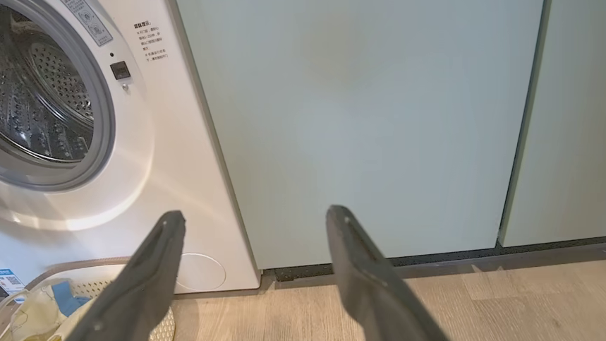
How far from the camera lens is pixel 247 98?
1.503ft

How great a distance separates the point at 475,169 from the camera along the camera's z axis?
540mm

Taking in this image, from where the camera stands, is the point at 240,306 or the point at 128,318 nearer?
the point at 128,318

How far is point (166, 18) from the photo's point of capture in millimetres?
396

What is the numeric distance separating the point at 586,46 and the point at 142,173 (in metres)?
0.627

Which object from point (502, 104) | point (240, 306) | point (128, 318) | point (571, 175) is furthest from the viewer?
point (240, 306)

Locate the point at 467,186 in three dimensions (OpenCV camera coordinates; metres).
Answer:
(0.246, 0.025, 0.556)

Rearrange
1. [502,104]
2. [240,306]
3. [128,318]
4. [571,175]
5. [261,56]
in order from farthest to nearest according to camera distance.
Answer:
[240,306], [571,175], [502,104], [261,56], [128,318]

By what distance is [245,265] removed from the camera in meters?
0.639

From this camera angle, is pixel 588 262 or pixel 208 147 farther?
pixel 588 262

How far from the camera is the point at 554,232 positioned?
62.0 centimetres

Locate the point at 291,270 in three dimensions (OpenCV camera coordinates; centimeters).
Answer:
(-2.5, 19.5, 67.4)

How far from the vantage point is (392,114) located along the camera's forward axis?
0.484 m

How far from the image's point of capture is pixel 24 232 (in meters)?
0.586

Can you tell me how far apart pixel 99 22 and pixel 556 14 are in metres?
0.552

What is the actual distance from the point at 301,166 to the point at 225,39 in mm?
208

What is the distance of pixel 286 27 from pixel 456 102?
24.3 centimetres

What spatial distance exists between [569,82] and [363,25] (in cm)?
28.0

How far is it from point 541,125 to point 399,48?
23.5 cm

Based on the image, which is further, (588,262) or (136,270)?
(588,262)

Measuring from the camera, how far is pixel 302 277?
0.706m

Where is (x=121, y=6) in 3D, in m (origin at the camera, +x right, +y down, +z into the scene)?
(-0.215, -0.196, 0.384)

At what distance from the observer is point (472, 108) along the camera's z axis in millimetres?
486
